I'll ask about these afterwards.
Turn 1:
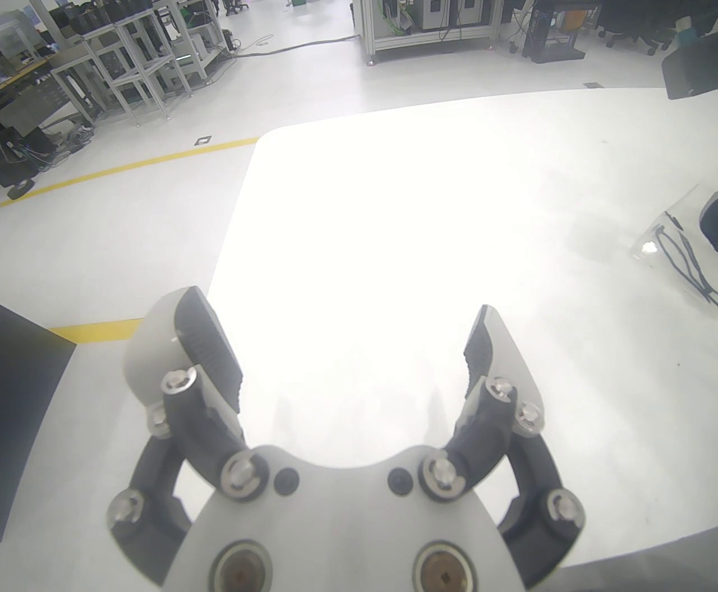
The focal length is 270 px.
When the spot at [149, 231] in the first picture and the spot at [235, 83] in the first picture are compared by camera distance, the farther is the spot at [235, 83] in the first picture.
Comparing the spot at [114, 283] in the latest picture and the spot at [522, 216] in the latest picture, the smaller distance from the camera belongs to the spot at [522, 216] in the latest picture.
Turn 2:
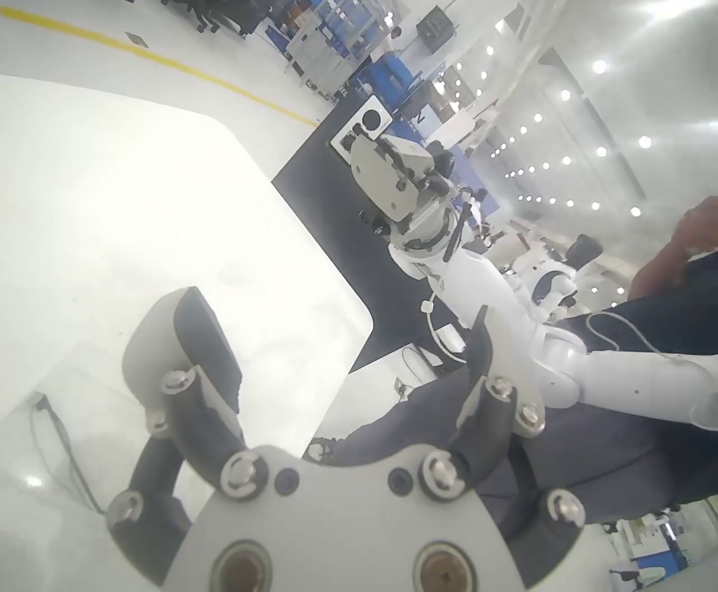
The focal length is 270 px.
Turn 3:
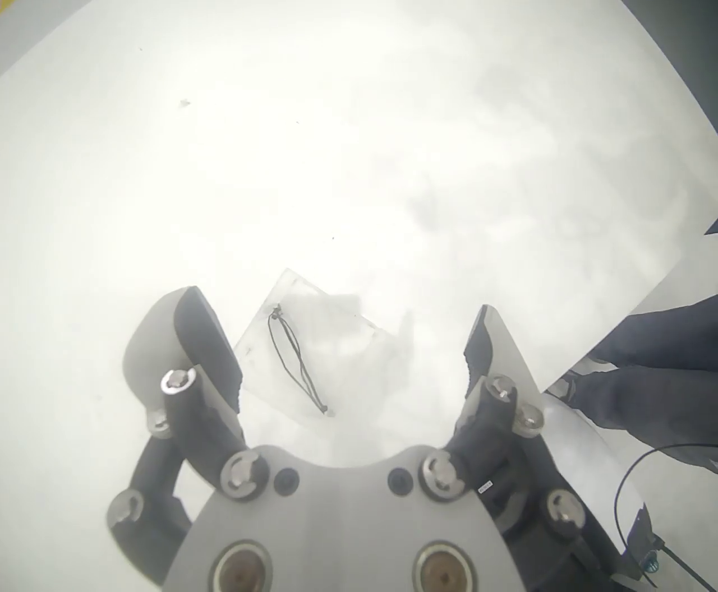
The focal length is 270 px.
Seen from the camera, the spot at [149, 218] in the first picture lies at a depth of five feet.
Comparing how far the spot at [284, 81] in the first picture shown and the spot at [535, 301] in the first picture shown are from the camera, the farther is the spot at [284, 81] in the first picture shown.
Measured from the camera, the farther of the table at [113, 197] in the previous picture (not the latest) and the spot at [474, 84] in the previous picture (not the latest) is the spot at [474, 84] in the previous picture (not the latest).
